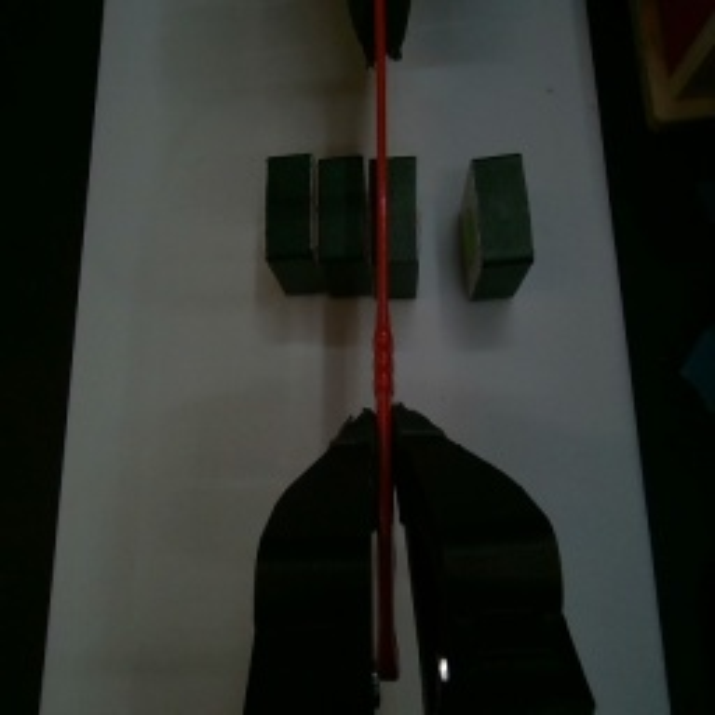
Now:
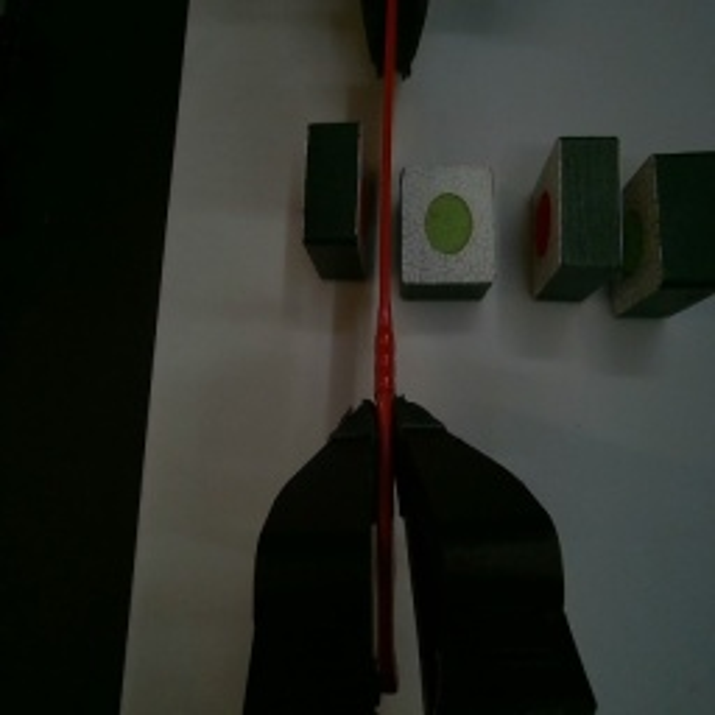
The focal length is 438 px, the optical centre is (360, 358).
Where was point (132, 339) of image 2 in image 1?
[63, 352]
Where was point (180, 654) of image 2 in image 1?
[102, 626]
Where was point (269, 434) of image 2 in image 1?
[182, 423]
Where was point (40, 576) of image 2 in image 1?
out of view
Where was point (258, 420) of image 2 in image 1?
[172, 412]
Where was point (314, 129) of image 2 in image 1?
moved
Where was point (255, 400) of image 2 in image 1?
[170, 395]
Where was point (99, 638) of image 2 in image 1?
[28, 620]
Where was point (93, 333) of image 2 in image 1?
[28, 350]
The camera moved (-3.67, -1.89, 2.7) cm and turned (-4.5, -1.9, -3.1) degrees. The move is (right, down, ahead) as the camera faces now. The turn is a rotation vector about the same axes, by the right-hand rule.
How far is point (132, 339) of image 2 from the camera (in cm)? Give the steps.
Same point in image 1: (63, 352)
Lens distortion: small
Without the rotation = (63, 352) rotated by (4.5, 1.9, 3.1) degrees = (84, 303)
Parallax in x = 84 - 132 = -48 px
Pixels from centre = 84 - 360 = -276 px
Depth = (focal length × move right - pixels from centre × move ahead) / parallax = (438 × (-3.67) - (-276) × 2.7) / (-48) = (-1607.46 - (-745.2)) / (-48) = -862.26 / (-48) = 18.0 cm
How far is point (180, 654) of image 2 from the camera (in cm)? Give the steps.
Same point in image 1: (102, 626)
Lens distortion: small, but non-square pixels can throw off triangulation
Depth ≈ 15.6 cm
